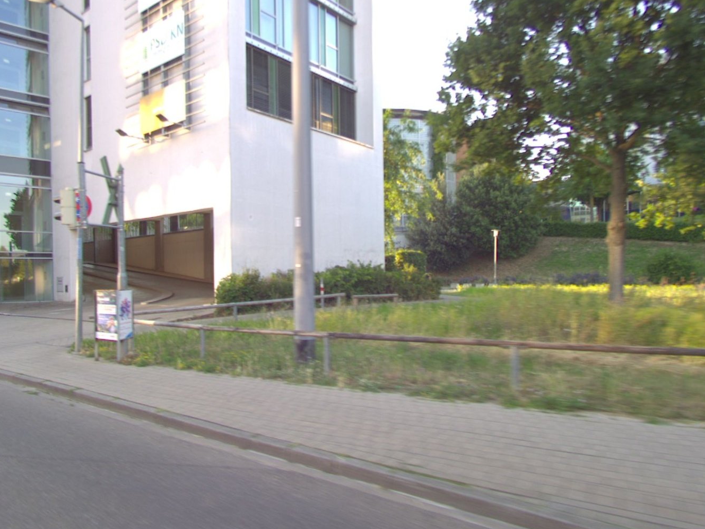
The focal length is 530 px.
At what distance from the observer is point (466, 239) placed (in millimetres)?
51103

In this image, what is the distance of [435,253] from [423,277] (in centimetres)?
2704

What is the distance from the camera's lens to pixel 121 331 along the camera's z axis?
29.5ft

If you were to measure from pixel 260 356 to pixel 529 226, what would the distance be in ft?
151

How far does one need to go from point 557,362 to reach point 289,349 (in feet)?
13.6

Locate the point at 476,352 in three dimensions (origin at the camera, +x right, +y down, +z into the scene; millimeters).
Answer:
(1954, 1364, 8603)

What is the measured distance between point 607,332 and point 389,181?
20.6m

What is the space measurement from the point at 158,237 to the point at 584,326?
32.0m

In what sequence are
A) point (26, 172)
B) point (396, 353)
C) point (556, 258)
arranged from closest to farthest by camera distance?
point (396, 353)
point (26, 172)
point (556, 258)

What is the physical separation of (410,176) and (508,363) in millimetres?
22981

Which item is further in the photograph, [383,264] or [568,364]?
[383,264]

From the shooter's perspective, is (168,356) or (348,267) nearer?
(168,356)

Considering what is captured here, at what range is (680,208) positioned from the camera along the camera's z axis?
1930 cm

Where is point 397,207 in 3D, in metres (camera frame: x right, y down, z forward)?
(2.42, -3.10, 29.95)

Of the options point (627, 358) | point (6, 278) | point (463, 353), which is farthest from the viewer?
point (6, 278)

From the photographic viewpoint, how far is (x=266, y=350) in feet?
31.0

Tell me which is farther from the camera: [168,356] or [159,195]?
[159,195]

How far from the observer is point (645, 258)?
45181mm

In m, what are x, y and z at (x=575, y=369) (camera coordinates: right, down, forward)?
(3.01, 1.39, 7.48)

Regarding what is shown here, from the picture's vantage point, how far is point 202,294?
26.2m

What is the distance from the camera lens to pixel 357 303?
13959 millimetres

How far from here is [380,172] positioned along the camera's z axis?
83.8 feet

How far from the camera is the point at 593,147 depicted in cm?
1599
